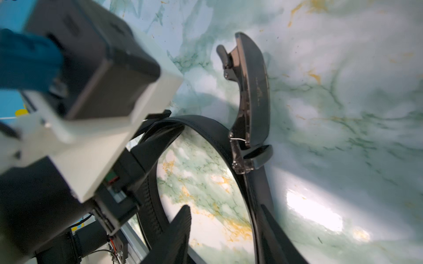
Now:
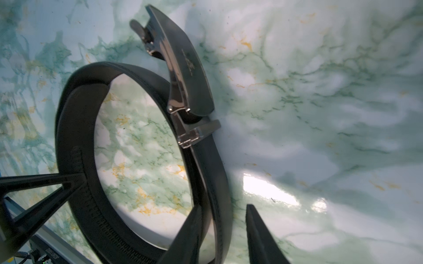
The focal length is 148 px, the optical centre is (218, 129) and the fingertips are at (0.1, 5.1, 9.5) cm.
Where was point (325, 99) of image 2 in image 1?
[410, 151]
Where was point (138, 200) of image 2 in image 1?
[181, 196]
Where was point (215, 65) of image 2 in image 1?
[275, 92]
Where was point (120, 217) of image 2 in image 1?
[162, 206]
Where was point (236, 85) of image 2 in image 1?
[295, 115]
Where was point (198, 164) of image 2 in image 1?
[248, 191]
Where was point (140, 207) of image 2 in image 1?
[181, 203]
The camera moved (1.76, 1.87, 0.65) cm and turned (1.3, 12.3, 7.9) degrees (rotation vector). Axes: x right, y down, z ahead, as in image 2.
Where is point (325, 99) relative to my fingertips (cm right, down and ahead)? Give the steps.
Same point in image 1: (410, 151)
Lens distortion: small, but non-square pixels can throw off triangulation
Estimated depth ≈ 9.6 cm
Right of the camera = (x - centre x) · depth / focal length = (325 - 218) · 9.6 / 148 = 6.9 cm
Down from the camera = (y - centre y) · depth / focal length = (99 - 129) · 9.6 / 148 = -1.9 cm
Offset = (right, down, depth) - fingertips = (6.9, -1.9, 9.6) - (0.1, 5.1, 9.5) = (6.8, -7.0, 0.1) cm
Would closing now pinch that exact spot? no
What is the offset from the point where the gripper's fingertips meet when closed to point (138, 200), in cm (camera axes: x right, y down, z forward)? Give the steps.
Same point in image 1: (181, 196)
Lens distortion: small
Corrected for the turn = (181, 196) rotated by (-1.3, -12.3, -7.9) degrees = (155, 212)
Disparity in x = 155 - 138 = 17 px
Pixels from centre = 155 - 218 = -63 px
Depth = (focal length · move right - pixels from centre · move ahead) / disparity = (148 · 1.76 - (-63) · 0.65) / 17 = (260.48 - (-40.95)) / 17 = 301.43 / 17 = 17.7 cm
Right of the camera ≈ -9.6 cm
Down from the camera ≈ 7.9 cm
Offset = (right, down, depth) - fingertips = (-9.6, 7.9, 17.7) - (0.1, 5.1, 9.5) = (-9.7, 2.8, 8.2) cm
Would closing now pinch that exact spot? no
